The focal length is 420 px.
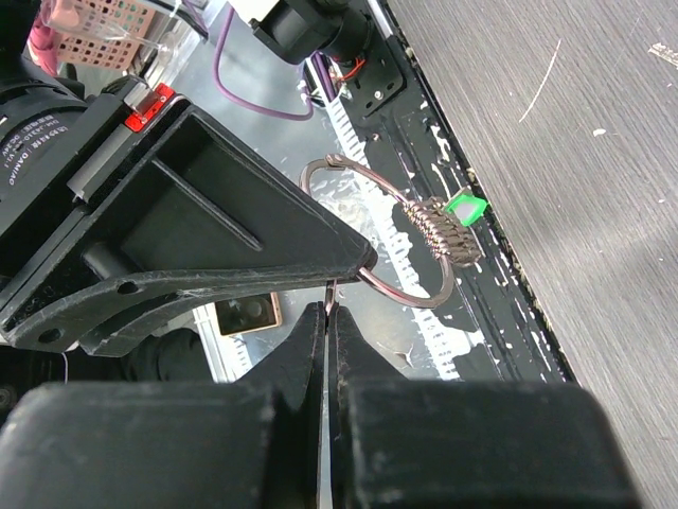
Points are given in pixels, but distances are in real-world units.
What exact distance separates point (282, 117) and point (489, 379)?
45.3 centimetres

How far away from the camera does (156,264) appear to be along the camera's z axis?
14.5 centimetres

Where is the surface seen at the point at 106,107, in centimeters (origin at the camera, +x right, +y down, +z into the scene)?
(-7.6, -5.1, 13.8)

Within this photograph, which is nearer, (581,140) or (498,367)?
(581,140)

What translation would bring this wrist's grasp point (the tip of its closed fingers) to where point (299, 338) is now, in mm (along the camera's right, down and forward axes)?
(-6, 2, -46)

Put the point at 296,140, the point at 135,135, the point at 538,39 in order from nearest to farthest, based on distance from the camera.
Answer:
the point at 135,135, the point at 538,39, the point at 296,140

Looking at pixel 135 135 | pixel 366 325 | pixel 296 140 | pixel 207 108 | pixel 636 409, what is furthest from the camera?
pixel 207 108

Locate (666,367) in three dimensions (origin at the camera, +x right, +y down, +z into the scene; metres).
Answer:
(0.285, 0.092, 0.352)

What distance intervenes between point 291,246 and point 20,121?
0.373 ft

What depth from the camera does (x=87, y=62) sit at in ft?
2.759

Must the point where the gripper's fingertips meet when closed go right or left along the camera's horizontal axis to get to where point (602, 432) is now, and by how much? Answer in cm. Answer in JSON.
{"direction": "right", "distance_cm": 2.3}

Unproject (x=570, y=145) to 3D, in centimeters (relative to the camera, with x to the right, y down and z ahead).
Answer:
(22.3, -10.7, 38.8)

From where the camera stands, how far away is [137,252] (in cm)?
14.8

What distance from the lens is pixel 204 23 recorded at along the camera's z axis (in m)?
0.741

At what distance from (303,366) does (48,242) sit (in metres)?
0.106

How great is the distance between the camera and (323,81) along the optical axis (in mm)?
573

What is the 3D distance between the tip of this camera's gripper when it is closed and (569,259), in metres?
0.335

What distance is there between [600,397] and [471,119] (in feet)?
0.994

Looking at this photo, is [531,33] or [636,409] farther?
[531,33]

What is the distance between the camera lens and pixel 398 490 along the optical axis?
1.15 inches

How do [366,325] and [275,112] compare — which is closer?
[366,325]

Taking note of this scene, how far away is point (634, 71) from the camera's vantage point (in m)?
0.354

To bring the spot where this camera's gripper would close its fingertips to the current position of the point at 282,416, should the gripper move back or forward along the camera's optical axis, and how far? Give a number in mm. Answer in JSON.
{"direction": "back", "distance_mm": 106}

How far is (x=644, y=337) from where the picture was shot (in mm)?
361

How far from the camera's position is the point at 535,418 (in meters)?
0.032

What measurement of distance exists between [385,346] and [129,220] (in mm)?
431

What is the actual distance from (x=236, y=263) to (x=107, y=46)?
92.3 centimetres
